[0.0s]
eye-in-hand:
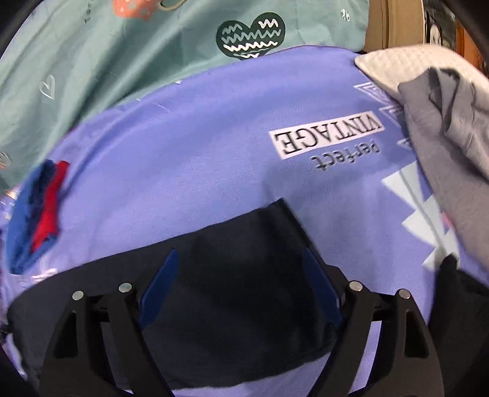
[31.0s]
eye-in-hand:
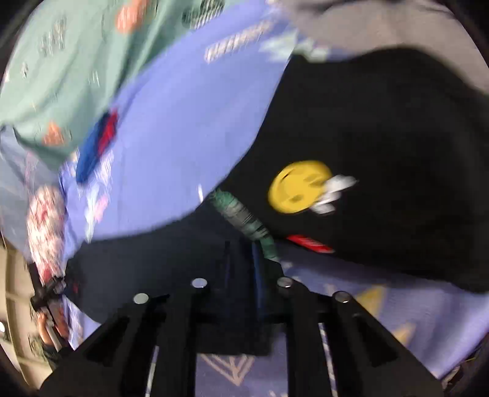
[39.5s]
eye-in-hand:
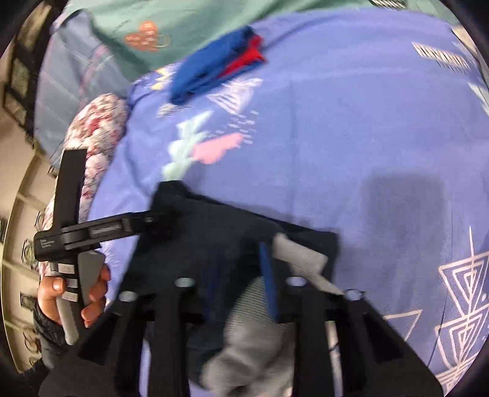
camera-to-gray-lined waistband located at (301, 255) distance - 12 centimetres
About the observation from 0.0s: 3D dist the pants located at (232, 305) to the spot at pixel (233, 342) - 3 centimetres
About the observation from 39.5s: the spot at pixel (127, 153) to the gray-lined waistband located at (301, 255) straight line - 52 centimetres
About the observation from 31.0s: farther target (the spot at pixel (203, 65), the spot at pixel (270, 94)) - The spot at pixel (203, 65)
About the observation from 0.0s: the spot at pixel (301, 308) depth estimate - 10 centimetres
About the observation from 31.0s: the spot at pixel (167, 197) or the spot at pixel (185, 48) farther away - The spot at pixel (185, 48)
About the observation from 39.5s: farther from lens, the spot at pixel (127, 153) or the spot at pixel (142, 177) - The spot at pixel (127, 153)
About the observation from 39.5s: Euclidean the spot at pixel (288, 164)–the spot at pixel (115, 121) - 65 centimetres
